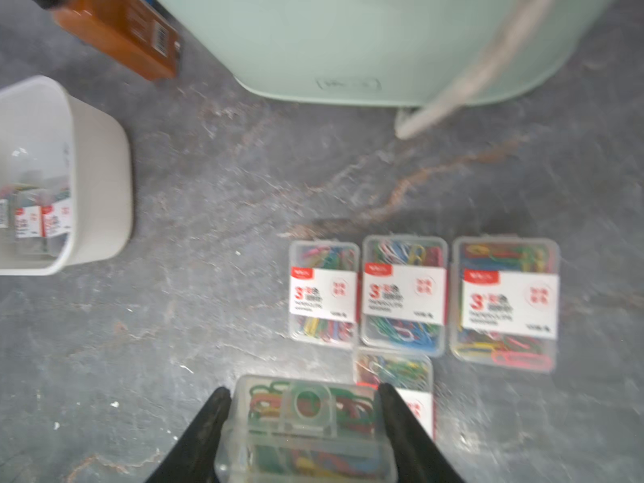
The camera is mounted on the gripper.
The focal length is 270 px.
[request] Which is further into the scene, the storage box seen at (100, 176) or pixel (383, 16)?
A) the storage box seen at (100, 176)
B) pixel (383, 16)
[reply] A
[request] How do pixel (317, 70) and pixel (87, 448) compare, which is closer to the camera?
A) pixel (317, 70)
B) pixel (87, 448)
[reply] A
[request] What's the depth to pixel (460, 350)?
A) 16.9 centimeters
B) 31.2 centimeters
[reply] A
[request] Which lies at the greater depth: pixel (406, 194) or pixel (203, 183)?
A) pixel (406, 194)
B) pixel (203, 183)
[reply] B
[request] From where this photo was taken, how far away is pixel (28, 102)?
A) 24.1 centimeters
B) 13.8 centimeters
[reply] A
[request] So how far is the storage box seen at (100, 176) from pixel (87, 448)?
A) 6.4 centimeters
B) 18.1 centimeters
C) 30.5 centimeters
D) 10.7 centimeters
[reply] C
